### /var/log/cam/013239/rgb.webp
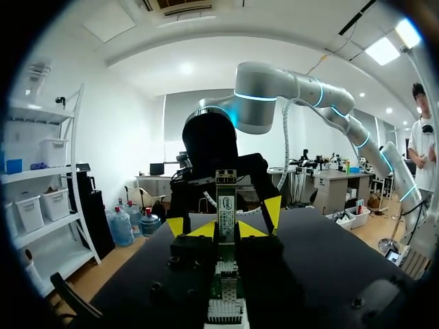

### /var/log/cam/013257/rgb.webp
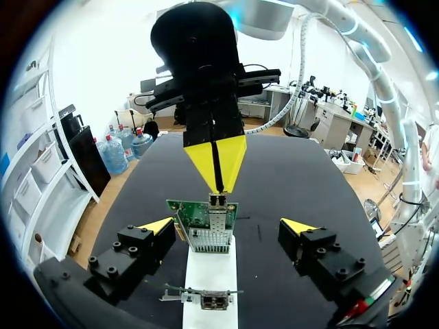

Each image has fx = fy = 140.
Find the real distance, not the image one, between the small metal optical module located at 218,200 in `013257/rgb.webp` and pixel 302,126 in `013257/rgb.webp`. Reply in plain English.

The estimated distance from pixel 302,126 in `013257/rgb.webp` to the small metal optical module located at 218,200 in `013257/rgb.webp` is 2363mm.

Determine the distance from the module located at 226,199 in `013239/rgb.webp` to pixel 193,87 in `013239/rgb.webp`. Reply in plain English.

Taking depth into account, the module located at 226,199 in `013239/rgb.webp` and pixel 193,87 in `013239/rgb.webp` are 3286mm apart.

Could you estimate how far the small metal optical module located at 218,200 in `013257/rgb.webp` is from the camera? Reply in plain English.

The distance from the camera to the small metal optical module located at 218,200 in `013257/rgb.webp` is 123mm.

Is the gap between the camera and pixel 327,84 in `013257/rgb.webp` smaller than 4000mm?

Yes.

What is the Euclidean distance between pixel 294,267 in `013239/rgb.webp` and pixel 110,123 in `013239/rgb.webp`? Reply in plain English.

The real-world distance between pixel 294,267 in `013239/rgb.webp` and pixel 110,123 in `013239/rgb.webp` is approximately 2608mm.

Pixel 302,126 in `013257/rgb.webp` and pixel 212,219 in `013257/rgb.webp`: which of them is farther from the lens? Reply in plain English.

Between pixel 302,126 in `013257/rgb.webp` and pixel 212,219 in `013257/rgb.webp`, the more distant from the lens is pixel 302,126 in `013257/rgb.webp`.

